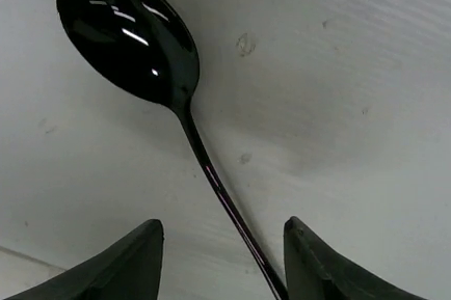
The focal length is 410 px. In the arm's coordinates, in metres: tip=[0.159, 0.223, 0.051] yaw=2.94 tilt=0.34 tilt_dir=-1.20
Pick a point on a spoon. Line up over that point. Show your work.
Spoon: at (126, 30)
Going straight down, the gripper lands at: (237, 180)
Gap right in the image ≈ -0.030 m
Gap up in the image ≈ 0.065 m
Image right, in the arm's axes = (cos(yaw), sin(yaw)) = (cos(2.94), sin(2.94)) = (-0.980, 0.200)
Image up, in the arm's axes = (-sin(yaw), cos(yaw)) = (-0.200, -0.980)
Move = gap right × image right + gap up × image up = -0.030 × (-0.980, 0.200) + 0.065 × (-0.200, -0.980) = (0.016, -0.070) m
New position = tip + move = (0.159, 0.223) + (0.016, -0.070) = (0.175, 0.153) m
Length of the move = √(0.016² + (-0.070)²) = 0.072 m
Lined up to begin with (within 0.02 m)? 0.072 ≥ 0.02, so no
